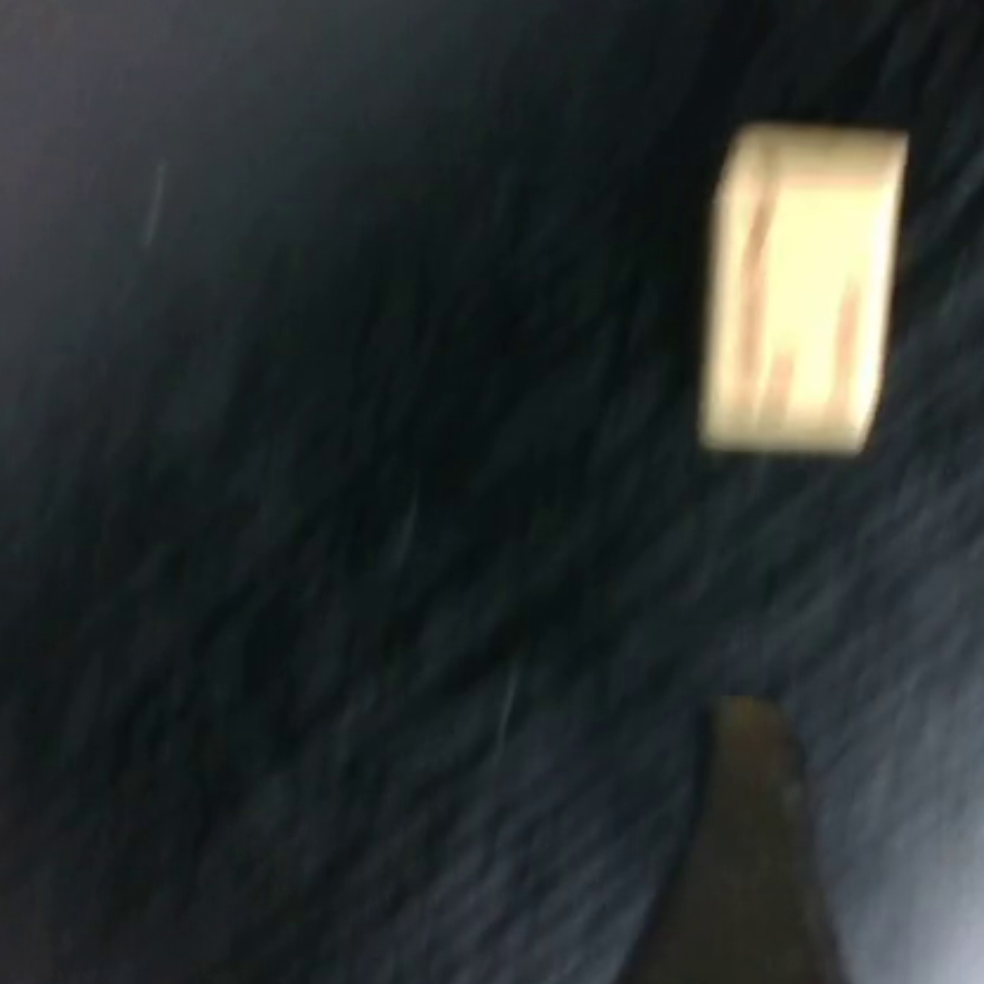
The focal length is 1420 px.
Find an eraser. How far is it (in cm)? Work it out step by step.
Pixel: (805, 289)
Opposite edges: (790, 453), (813, 125)
Apparent span = √((813 - 790)² + (453 - 125)²) = 329 px
Physical span ≈ 4.4 cm
Distance = focal length × physical span / apparent span = 1420 × 4.4 / 329 = 19.0 cm
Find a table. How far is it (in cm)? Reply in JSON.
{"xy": [237, 455], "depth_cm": 20.3}
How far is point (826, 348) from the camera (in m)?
0.191
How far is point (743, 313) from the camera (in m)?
0.191
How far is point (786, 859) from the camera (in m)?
0.085
